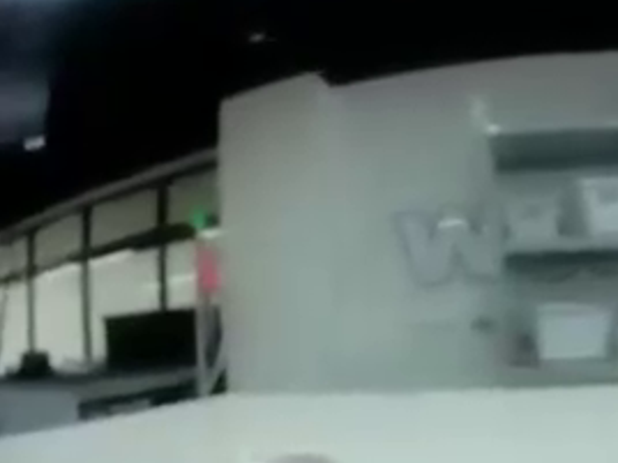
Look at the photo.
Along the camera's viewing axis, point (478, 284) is 262 centimetres out.
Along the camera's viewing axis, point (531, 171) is 251 centimetres out.
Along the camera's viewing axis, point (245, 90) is 334 centimetres out.
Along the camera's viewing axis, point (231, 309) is 302 centimetres out.
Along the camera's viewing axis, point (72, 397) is 208 centimetres out.
